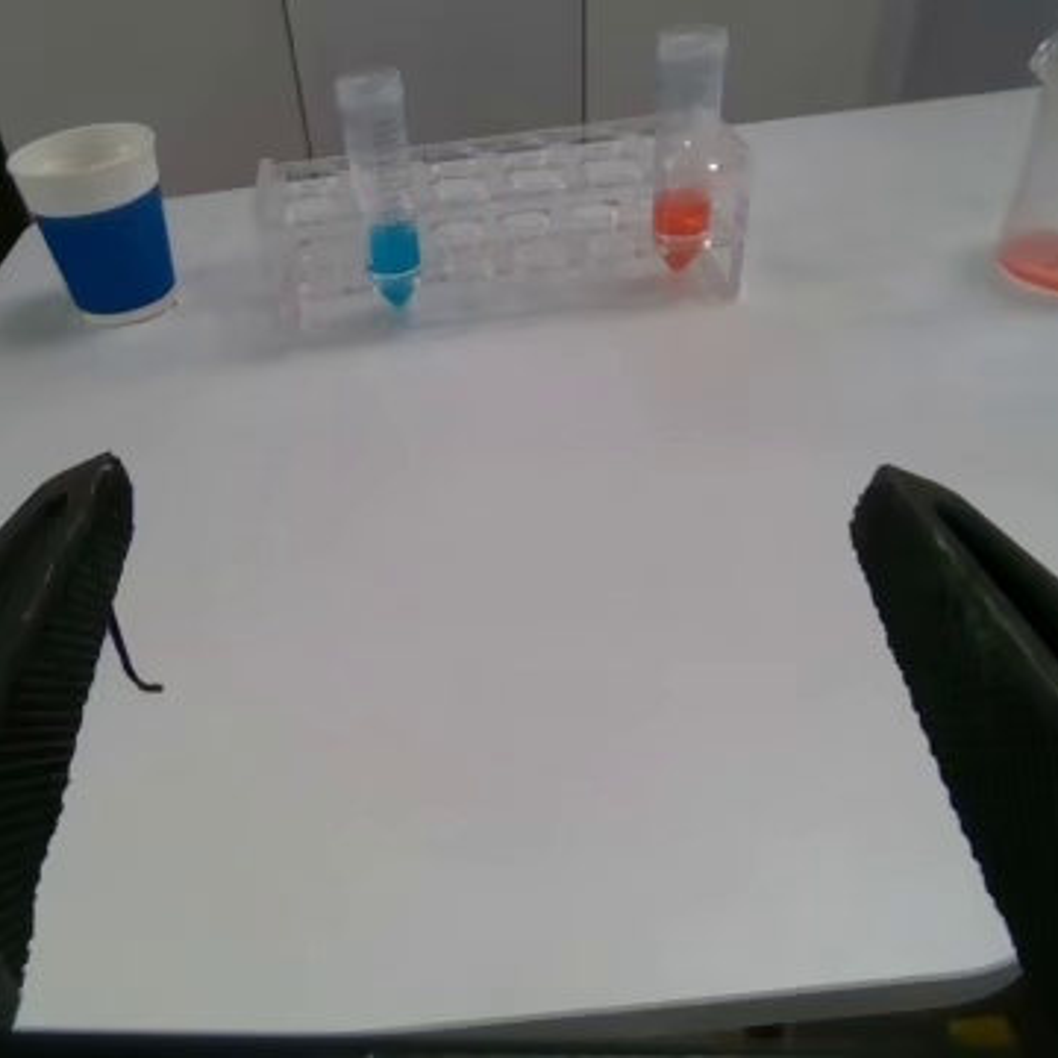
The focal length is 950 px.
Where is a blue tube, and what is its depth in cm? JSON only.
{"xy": [380, 204], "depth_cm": 46.5}
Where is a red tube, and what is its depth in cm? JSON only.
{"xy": [686, 163], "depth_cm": 45.4}
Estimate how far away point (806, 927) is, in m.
0.24
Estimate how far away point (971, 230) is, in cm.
50.7
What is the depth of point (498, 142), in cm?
50.0
